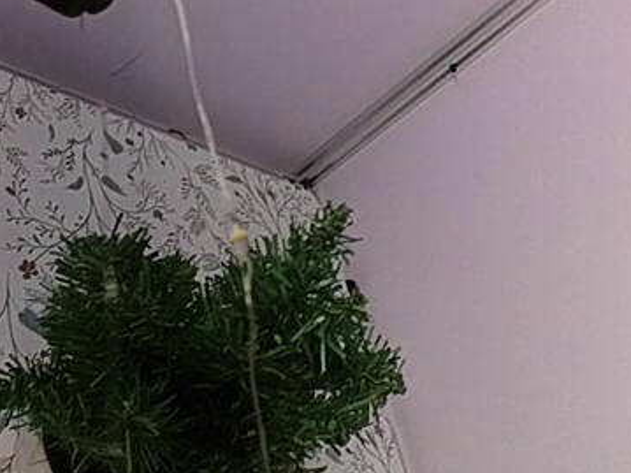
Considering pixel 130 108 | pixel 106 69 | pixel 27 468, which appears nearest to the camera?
pixel 27 468

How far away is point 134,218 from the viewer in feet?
1.951

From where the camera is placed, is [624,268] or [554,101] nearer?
[624,268]

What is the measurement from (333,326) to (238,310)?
0.042 meters

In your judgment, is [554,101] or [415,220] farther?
[415,220]

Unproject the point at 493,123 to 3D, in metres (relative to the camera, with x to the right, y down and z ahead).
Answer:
(0.234, -0.144, 0.754)

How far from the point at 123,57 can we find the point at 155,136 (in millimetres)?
104

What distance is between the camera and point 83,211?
54.9 cm

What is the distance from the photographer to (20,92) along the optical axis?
1.835ft

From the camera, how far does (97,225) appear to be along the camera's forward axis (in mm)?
553

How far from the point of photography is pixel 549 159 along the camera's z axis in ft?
2.264

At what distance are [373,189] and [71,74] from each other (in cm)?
44.9

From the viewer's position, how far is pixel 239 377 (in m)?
0.250

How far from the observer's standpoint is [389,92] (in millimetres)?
846

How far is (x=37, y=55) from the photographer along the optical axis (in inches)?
24.36

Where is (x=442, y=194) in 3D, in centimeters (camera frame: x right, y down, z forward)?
(16.9, -5.5, 78.8)

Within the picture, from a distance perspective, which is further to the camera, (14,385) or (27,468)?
(27,468)

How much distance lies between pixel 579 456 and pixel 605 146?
350mm

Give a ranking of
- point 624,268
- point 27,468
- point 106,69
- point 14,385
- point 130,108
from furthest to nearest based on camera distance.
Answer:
point 130,108 > point 106,69 > point 624,268 > point 27,468 > point 14,385

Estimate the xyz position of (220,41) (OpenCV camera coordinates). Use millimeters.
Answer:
(-114, -235, 691)

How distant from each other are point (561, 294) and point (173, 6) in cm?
55.0

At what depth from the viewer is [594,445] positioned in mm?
579

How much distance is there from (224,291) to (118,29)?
48.7 centimetres
